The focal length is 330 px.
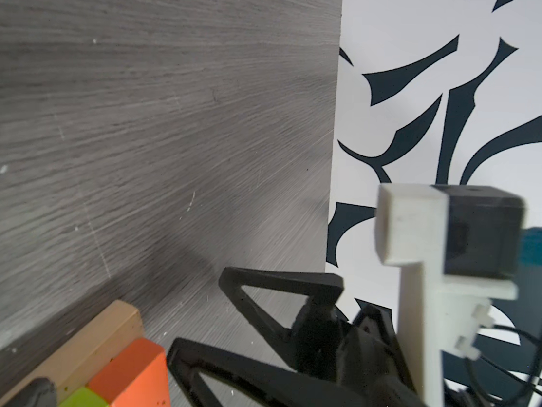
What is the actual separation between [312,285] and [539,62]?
1.342ft

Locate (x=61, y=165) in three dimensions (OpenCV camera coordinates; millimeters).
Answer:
(-74, -13, 105)

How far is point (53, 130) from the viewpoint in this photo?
0.100 meters

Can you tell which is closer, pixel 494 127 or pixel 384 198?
pixel 384 198

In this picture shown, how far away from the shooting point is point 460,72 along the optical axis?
1.526 ft

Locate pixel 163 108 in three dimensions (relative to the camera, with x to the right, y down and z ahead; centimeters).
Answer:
(-5.2, -4.2, 15.0)

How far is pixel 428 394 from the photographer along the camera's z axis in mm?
133

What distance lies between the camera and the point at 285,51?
0.922ft

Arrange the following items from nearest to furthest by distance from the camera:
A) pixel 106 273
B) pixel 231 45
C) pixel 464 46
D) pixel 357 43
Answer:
pixel 106 273, pixel 231 45, pixel 464 46, pixel 357 43

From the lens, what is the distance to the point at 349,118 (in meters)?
0.527

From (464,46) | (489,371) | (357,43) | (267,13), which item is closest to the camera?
(267,13)

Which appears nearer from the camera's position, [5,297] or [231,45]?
[5,297]

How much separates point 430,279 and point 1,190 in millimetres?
152

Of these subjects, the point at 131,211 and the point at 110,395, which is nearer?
the point at 110,395

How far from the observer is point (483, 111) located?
1.545ft

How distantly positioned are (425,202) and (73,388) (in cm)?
14.1

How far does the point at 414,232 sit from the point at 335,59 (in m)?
0.341

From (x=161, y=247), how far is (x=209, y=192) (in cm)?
5.0

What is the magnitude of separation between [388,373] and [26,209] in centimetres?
14.7

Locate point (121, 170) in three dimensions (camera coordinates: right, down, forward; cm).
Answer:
(-6.4, -1.3, 13.1)

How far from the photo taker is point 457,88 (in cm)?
47.2

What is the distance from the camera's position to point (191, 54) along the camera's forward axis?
0.543 feet

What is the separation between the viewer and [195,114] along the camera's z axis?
175 mm
